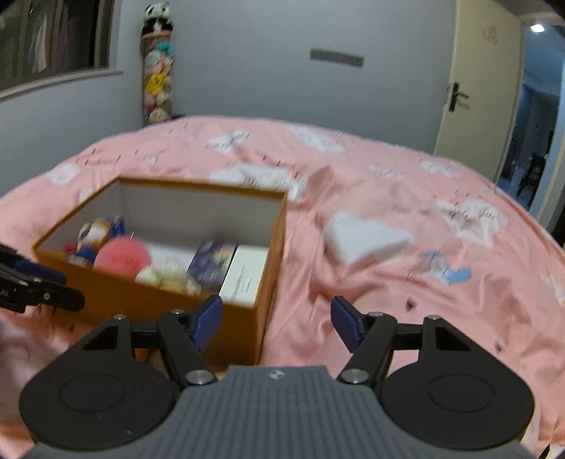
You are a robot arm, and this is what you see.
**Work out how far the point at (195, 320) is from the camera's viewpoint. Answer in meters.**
0.095 meters.

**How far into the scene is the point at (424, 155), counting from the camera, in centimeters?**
113.9 centimeters.

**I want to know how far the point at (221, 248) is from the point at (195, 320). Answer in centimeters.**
30.9 centimeters.

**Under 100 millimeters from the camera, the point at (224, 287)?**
No.

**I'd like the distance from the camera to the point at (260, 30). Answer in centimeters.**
166.1 centimeters.

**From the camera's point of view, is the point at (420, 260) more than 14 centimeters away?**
Yes.

